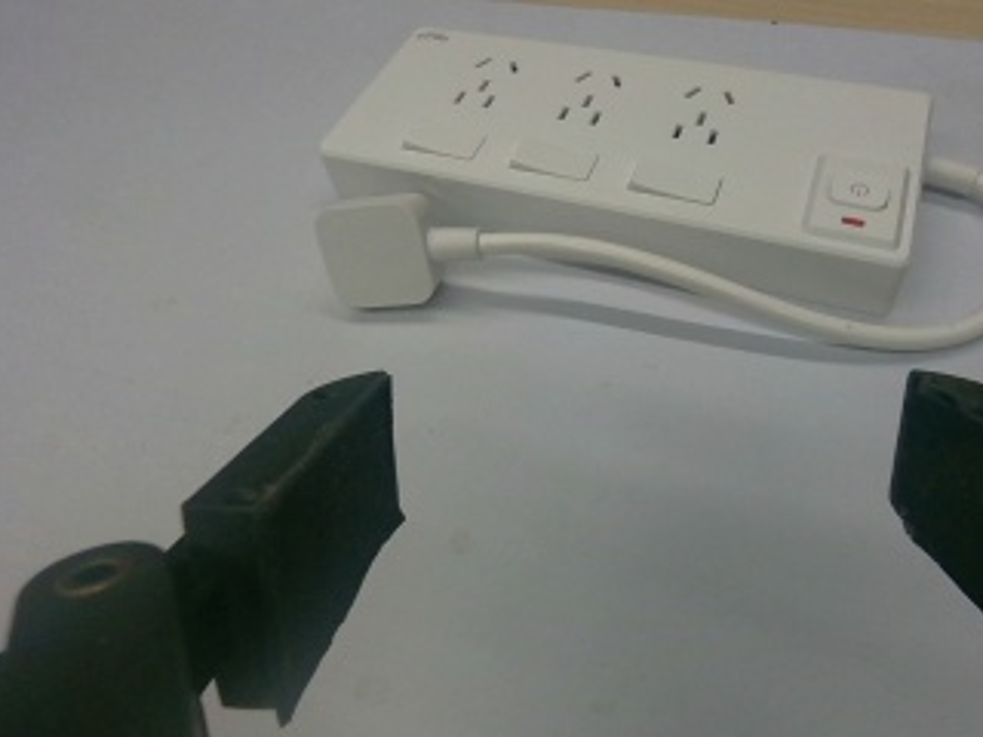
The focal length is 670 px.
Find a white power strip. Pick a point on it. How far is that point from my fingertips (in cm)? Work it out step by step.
Where the fingertips would meet: pixel (635, 406), depth: about 11.2 cm
White power strip: pixel (738, 170), depth: about 22.5 cm
Forward = object depth - fingertip depth = 22.5 - 11.2 = 11.3 cm
Right of the fingertips: about 4.4 cm
Down from the fingertips: about -7.3 cm
Total distance = sqrt(forward^2 + right^2 + down^2) = sqrt(11.3^2 + 4.4^2 + (-7.3)^2) = 14.2 cm
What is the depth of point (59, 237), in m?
0.27
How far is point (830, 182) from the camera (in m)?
0.22
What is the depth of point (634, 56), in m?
0.27
